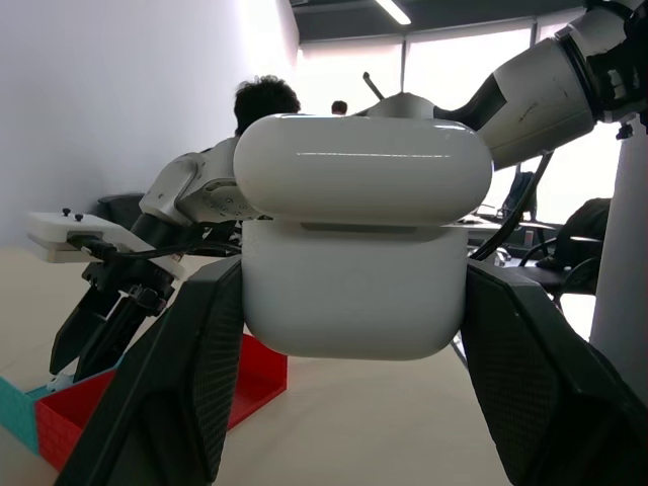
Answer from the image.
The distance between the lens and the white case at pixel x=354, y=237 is 3 in.
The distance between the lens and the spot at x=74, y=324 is 12 in.
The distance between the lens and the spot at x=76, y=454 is 2 in.
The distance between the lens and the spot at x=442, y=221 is 3 in.
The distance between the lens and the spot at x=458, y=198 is 3 in.
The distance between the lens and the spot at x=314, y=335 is 3 in.
